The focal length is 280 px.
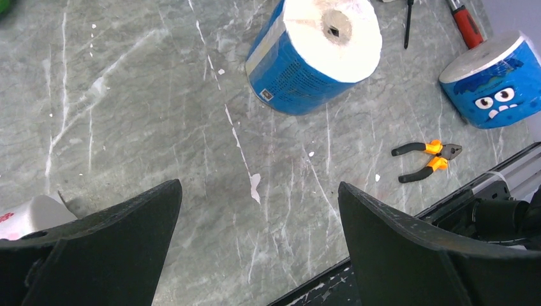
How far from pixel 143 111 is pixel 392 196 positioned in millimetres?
329

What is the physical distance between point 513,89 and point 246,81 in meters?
0.368

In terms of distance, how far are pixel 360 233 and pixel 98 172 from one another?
234 mm

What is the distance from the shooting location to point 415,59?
17.52 inches

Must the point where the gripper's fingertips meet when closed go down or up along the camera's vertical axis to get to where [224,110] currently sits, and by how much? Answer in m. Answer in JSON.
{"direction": "up", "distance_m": 0.066}

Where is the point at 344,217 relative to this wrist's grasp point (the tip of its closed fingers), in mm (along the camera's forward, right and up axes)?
(-11, 43, -14)

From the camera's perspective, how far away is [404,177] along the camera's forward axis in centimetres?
38.6

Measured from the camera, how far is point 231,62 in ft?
1.035

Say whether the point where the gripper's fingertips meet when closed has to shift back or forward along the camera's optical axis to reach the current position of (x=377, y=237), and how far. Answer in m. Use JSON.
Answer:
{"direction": "back", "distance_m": 0.052}

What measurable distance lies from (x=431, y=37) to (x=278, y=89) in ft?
1.173

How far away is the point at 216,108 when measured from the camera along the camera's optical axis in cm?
30.0

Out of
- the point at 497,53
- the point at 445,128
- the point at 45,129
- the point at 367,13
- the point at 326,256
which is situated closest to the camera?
the point at 45,129

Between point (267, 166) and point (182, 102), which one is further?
point (267, 166)

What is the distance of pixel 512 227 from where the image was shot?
37.3 cm

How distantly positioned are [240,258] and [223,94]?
0.176 m

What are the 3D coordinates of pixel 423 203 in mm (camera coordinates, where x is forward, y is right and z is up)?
(402, 226, -71)

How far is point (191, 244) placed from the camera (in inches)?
10.56

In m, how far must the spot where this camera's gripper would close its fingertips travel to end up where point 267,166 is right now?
0.163

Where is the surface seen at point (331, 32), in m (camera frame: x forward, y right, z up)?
(0.245, 0.055, 0.109)

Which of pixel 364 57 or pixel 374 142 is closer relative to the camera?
pixel 364 57

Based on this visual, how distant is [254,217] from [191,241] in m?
0.069

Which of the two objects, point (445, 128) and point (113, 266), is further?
point (445, 128)

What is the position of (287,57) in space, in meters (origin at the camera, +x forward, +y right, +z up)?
(0.241, 0.015, 0.085)

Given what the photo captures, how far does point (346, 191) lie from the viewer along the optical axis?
5.32 inches

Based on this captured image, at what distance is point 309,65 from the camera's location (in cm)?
23.4

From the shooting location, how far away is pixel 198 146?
0.285 meters

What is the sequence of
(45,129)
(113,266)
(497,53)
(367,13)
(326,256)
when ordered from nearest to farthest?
1. (113,266)
2. (45,129)
3. (367,13)
4. (326,256)
5. (497,53)
